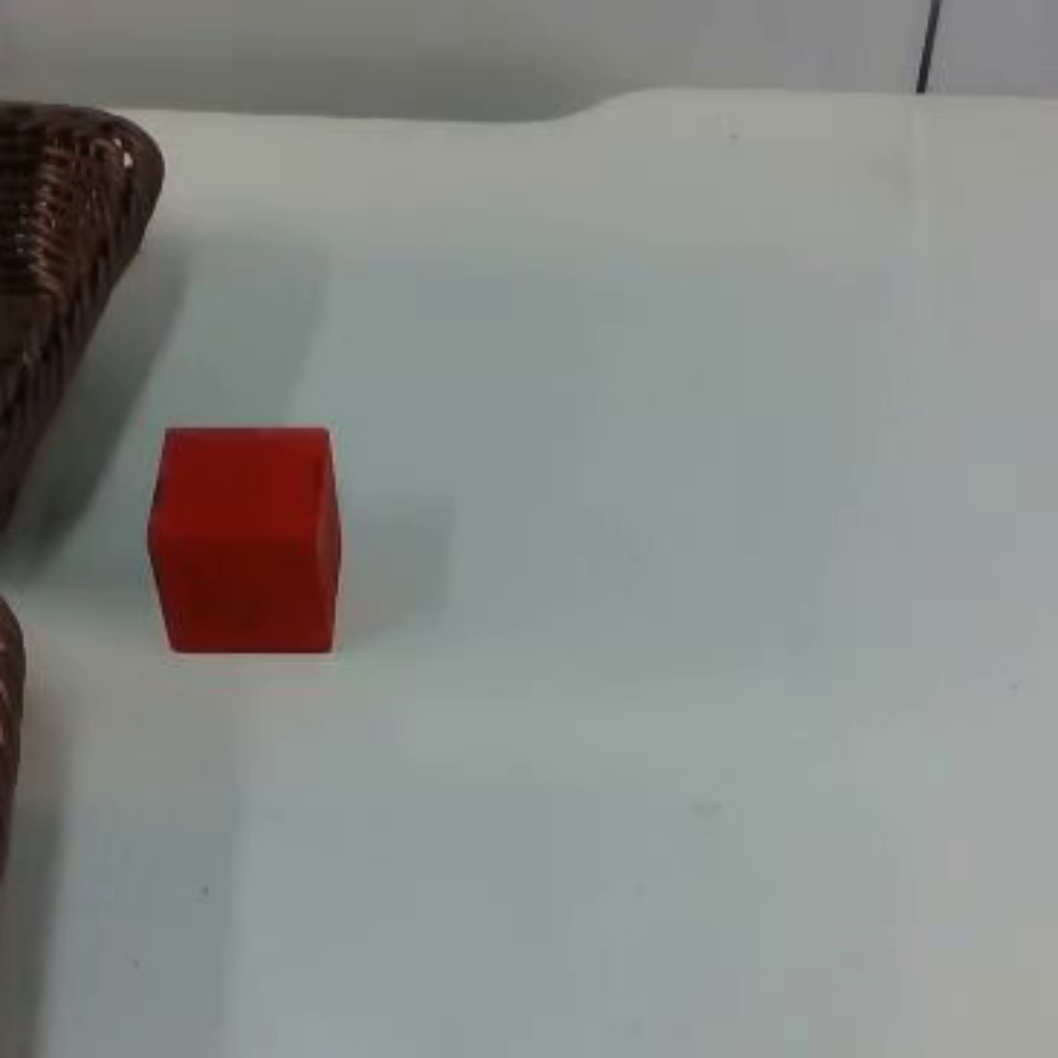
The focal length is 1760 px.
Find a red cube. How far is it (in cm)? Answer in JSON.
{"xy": [247, 539], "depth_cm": 49.5}
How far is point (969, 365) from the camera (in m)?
0.599
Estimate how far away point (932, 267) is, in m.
0.635
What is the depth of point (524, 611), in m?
0.536
